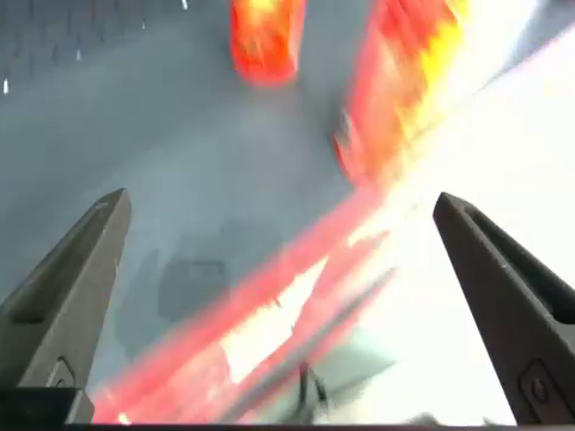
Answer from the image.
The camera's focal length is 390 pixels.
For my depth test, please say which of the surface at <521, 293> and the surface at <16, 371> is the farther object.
surface at <521, 293>
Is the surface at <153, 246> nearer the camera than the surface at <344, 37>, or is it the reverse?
surface at <153, 246>
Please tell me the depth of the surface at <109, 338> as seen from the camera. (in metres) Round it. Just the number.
0.25
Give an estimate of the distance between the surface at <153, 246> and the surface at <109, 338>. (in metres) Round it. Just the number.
0.07
